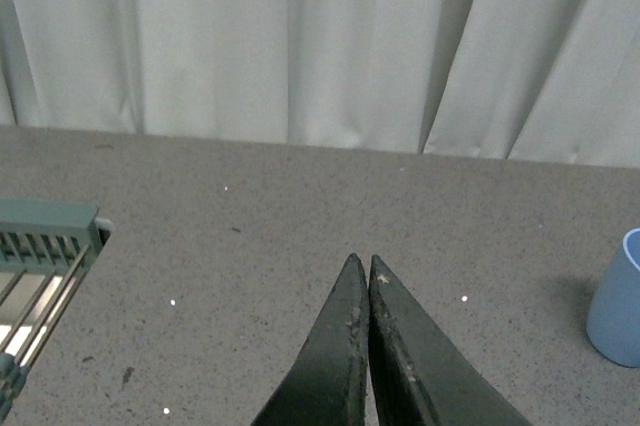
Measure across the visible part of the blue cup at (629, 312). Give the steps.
Actual size: about 11.6 cm
Opposite edges: (629, 230), (629, 367)
Size in pixels = 367 - 230 = 137 px
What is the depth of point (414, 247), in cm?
46.3
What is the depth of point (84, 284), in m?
0.403
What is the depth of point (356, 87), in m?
0.601
